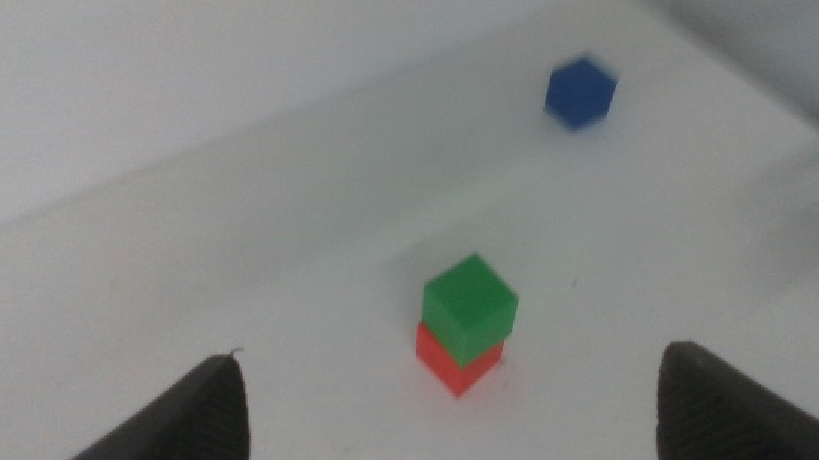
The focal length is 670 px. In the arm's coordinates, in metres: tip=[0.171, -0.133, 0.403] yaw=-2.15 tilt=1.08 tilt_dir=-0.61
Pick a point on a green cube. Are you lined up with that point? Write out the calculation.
Green cube: pixel (469, 308)
Where the gripper would land if lowered vertically: below the picture
Error right in the picture: about 0.031 m
Error up in the picture: about 0.205 m
Picture right, in the arm's axes = (cos(yaw), sin(yaw)) = (cos(-2.15), sin(-2.15)) = (-0.547, -0.837)
Picture up, in the arm's axes = (-sin(yaw), cos(yaw)) = (0.837, -0.547)
Move = error right * picture right + error up * picture up = 0.031 * (-0.547, -0.837) + 0.205 * (0.837, -0.547) = (0.155, -0.138) m
Target = tip + move = (0.171, -0.133) + (0.155, -0.138) = (0.326, -0.271) m
Length of the move = sqrt(0.155^2 + (-0.138)^2) = 0.208 m
Lined up (within 0.02 m)? 0.208 >= 0.02, so no
